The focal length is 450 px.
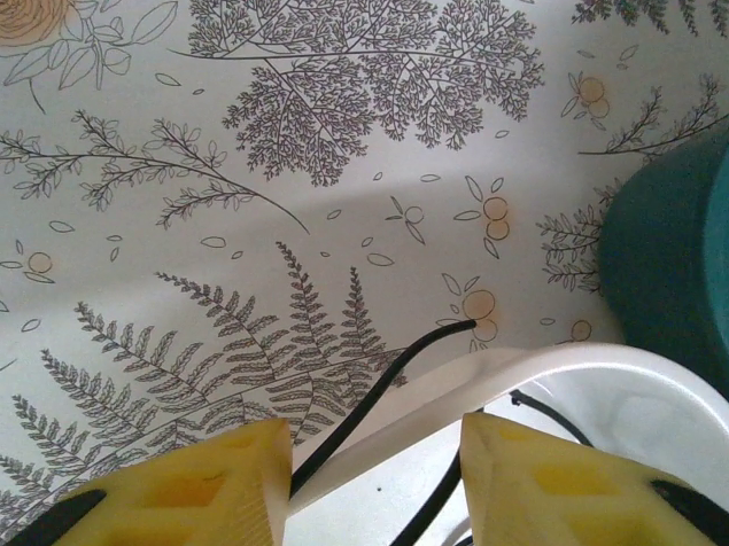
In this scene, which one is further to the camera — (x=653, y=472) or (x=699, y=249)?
(x=699, y=249)

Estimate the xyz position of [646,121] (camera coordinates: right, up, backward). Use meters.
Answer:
(0.112, 0.060, -0.175)

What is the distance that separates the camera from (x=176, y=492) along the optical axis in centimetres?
7.2

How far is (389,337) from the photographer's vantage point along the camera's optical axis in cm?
16.5

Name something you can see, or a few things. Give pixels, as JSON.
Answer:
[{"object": "black cable", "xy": [364, 400]}]

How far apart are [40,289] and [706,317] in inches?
7.97

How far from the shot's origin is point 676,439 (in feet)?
0.404

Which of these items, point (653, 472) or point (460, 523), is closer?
point (653, 472)

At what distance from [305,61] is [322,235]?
0.064m

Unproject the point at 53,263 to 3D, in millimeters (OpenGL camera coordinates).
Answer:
(-107, 3, -153)

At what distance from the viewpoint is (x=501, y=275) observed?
0.555 feet

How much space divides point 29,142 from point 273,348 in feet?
0.358

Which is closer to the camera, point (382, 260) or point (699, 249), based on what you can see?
point (699, 249)

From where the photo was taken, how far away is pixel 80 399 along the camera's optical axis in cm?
15.4

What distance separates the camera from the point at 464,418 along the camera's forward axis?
0.287 feet

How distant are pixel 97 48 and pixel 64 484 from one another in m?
0.152

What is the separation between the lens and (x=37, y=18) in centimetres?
15.3

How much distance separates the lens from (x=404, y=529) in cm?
14.9
